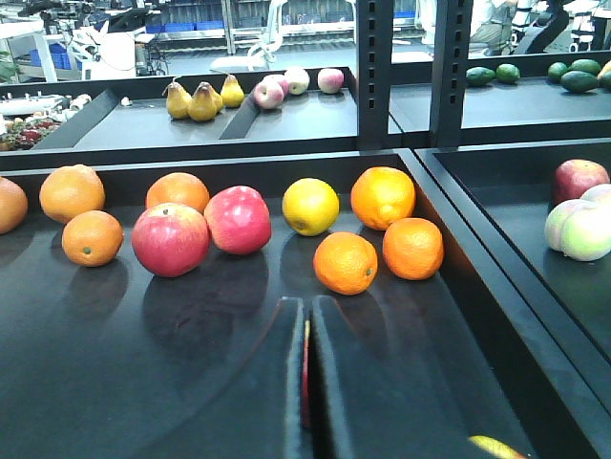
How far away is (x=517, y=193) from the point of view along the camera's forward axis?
755mm

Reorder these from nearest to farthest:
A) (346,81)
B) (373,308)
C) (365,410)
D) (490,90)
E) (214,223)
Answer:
(365,410) → (373,308) → (214,223) → (490,90) → (346,81)

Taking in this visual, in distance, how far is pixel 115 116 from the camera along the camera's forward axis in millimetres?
1420

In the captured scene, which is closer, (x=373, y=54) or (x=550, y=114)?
(x=373, y=54)

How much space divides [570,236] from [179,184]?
0.524m

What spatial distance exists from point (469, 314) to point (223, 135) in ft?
2.386

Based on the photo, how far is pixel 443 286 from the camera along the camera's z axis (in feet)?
1.802

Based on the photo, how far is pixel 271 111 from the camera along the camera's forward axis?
4.552 ft

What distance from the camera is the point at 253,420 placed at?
6.7cm

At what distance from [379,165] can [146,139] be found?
2.150 feet

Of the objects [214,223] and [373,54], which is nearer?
[214,223]

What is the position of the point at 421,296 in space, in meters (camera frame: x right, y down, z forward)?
(0.137, 0.094, 0.543)

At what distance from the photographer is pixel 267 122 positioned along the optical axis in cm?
128.0

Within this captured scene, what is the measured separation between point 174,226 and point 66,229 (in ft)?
0.543

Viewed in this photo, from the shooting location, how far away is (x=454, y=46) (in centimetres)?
75.9

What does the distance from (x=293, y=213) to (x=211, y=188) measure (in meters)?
0.224

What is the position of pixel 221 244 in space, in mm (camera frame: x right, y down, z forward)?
(-107, 39, 628)

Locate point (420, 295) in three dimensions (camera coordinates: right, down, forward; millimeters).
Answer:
(136, 94, 545)

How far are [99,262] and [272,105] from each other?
0.838 m

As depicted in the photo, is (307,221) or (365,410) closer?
(365,410)

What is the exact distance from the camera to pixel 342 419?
2.69 inches

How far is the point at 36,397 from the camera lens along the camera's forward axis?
0.454 meters

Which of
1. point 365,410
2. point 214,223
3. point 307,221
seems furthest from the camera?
point 307,221
